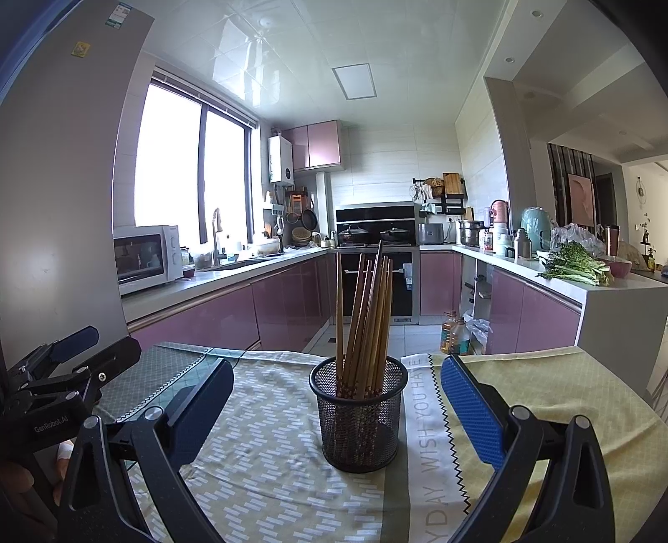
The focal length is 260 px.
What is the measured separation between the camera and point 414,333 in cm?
229.6

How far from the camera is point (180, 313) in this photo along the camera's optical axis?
762 millimetres

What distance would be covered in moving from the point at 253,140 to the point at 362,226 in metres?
1.495

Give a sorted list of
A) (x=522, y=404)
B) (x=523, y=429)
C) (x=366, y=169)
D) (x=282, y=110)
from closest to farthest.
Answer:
(x=523, y=429), (x=522, y=404), (x=282, y=110), (x=366, y=169)

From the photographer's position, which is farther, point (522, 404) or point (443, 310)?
point (443, 310)

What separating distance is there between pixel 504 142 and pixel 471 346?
5.040 ft

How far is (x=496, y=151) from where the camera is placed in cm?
146.7

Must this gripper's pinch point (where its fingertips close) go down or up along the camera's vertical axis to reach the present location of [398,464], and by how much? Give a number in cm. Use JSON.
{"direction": "down", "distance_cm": 13.9}

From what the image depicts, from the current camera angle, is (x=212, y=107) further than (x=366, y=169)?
No

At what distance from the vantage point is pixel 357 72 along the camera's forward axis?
150.0 centimetres

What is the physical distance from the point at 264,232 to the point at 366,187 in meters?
1.313

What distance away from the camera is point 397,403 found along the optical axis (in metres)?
0.203

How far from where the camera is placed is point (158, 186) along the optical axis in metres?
1.266

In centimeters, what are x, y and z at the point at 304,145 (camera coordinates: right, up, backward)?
(-35.7, 165.3, -261.1)

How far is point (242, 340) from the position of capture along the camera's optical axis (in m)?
1.144

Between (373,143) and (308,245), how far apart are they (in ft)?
4.826

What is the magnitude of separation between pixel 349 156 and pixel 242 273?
231.9 cm

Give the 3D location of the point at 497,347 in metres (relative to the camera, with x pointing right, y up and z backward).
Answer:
(0.873, -0.316, -1.164)

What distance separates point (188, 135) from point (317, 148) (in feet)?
5.014

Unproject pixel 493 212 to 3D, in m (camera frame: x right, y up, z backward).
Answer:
(1.171, 0.570, -1.584)

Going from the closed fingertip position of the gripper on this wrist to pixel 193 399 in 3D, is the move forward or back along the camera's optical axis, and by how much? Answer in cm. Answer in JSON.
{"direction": "back", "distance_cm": 5.4}

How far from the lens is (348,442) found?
19.8cm

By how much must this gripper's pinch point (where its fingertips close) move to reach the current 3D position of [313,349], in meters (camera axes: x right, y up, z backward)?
(-0.189, -0.477, -2.000)

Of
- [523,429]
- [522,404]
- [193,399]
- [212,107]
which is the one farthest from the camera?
[212,107]

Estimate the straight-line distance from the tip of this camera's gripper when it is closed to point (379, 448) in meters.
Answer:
0.140

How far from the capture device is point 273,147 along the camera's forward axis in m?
2.366

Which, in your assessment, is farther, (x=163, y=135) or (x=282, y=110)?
(x=282, y=110)
